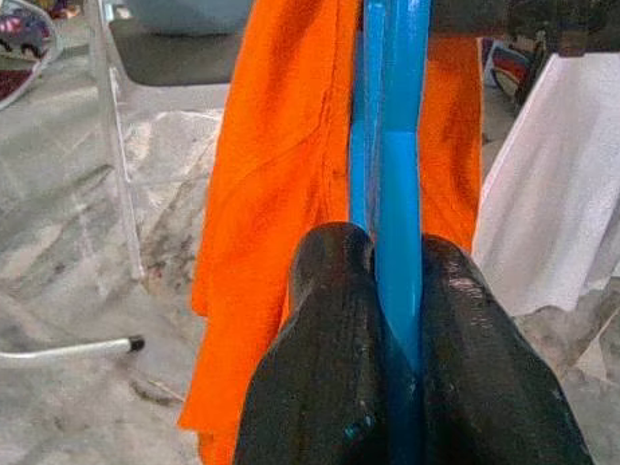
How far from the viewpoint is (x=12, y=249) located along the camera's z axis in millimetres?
1105

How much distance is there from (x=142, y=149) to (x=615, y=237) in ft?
3.624

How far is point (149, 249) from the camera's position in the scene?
1.160 meters

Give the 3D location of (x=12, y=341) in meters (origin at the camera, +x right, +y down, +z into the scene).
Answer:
(-0.502, 0.184, 0.959)

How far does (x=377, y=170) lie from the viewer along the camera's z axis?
0.274 feet

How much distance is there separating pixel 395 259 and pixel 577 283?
3.009 ft

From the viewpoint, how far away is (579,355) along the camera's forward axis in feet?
3.475

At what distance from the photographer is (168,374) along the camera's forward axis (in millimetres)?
950

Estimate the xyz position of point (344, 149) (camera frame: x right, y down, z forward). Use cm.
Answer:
(0.9, -2.1, 13.7)

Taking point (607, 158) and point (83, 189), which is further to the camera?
point (83, 189)

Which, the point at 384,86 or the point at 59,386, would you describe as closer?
the point at 384,86

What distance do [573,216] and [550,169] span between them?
0.320 ft

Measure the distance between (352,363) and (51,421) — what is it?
94.4 centimetres

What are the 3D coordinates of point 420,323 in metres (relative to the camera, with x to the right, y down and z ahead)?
(0.015, 0.012, 0.071)

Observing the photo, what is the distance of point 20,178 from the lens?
49.93 inches

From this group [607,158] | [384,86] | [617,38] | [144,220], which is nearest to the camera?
[384,86]

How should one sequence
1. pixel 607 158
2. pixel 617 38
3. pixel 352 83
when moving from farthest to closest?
pixel 607 158 → pixel 617 38 → pixel 352 83

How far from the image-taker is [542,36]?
20.7 centimetres

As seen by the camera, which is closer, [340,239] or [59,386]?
[340,239]

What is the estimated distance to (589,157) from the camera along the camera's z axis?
75.8 cm

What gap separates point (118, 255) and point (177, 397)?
1.154 ft

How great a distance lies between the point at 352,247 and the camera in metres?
0.081

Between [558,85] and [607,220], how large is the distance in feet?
0.803
